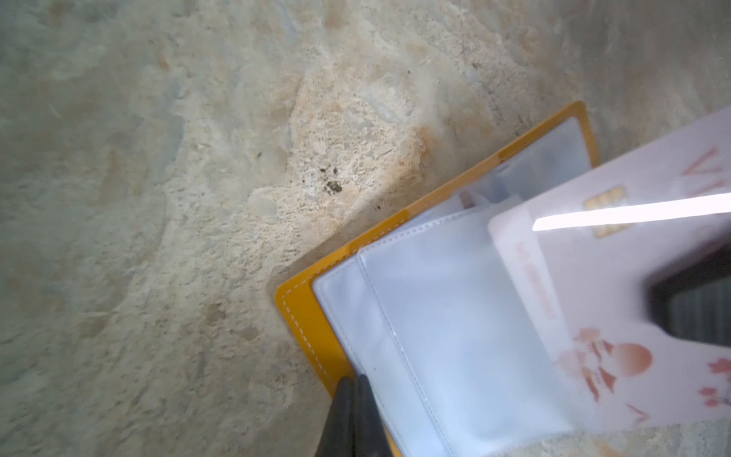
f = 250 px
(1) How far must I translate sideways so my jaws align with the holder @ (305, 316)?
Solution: left 1.6 centimeters
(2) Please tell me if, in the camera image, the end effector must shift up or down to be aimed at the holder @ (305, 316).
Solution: up
